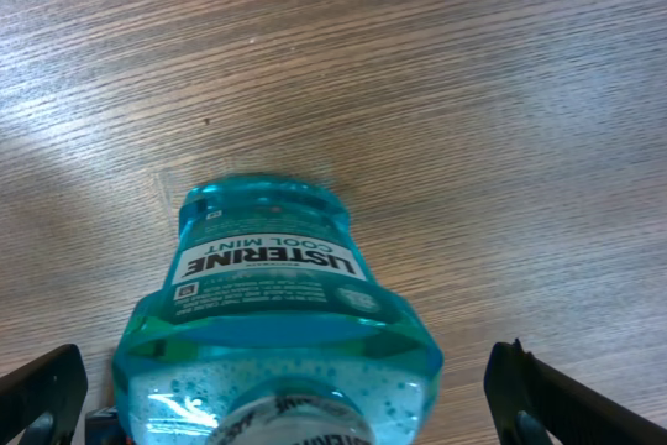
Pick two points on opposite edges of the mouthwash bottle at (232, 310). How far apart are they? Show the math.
Real span ≈ 7.1 cm
Edge pixels: (135, 310), (411, 310)
Span in the image = 411 - 135 = 276 px
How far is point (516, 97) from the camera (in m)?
0.199
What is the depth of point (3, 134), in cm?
18.5
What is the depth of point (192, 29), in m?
0.176
